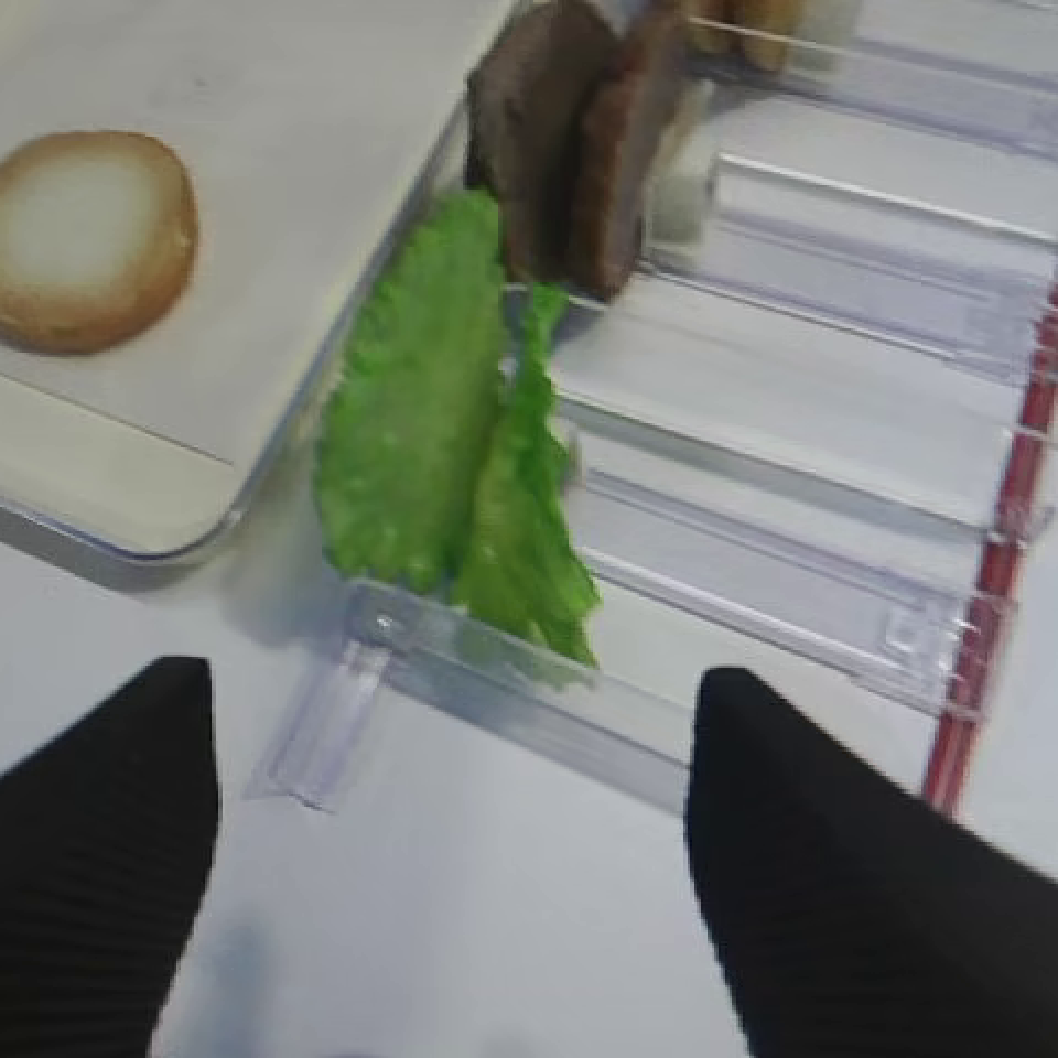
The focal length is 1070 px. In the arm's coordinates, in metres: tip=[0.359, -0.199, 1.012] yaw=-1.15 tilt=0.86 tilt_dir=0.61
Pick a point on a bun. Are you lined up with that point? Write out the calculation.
Bun: pixel (78, 232)
Going straight down, the gripper lands at: (617, 908)
Error right in the picture ~ -0.188 m
Error up in the picture ~ 0.239 m
Picture right, in the arm's axes = (cos(yaw), sin(yaw)) = (cos(-1.15), sin(-1.15)) = (0.408, -0.913)
Picture up, in the arm's axes = (-sin(yaw), cos(yaw)) = (0.913, 0.408)
Move = error right * picture right + error up * picture up = -0.188 * (0.408, -0.913) + 0.239 * (0.913, 0.408) = (0.142, 0.269) m
Goal = tip + move = (0.359, -0.199) + (0.142, 0.269) = (0.501, 0.070) m
Length of the move = sqrt(0.142**2 + 0.269**2) = 0.304 m
Lined up (within 0.02 m)? 0.304 >= 0.02, so no
